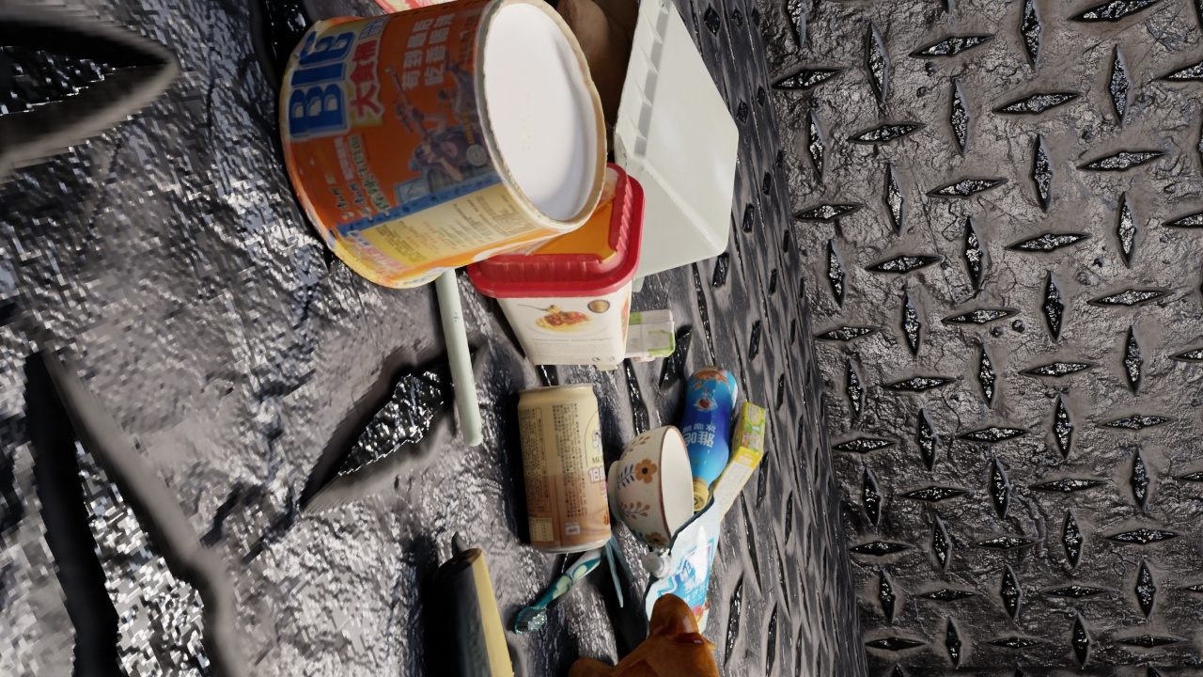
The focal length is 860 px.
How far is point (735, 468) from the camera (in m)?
1.048
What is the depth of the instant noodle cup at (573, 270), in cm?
62.3
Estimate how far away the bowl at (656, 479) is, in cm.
80.1
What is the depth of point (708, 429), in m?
1.000
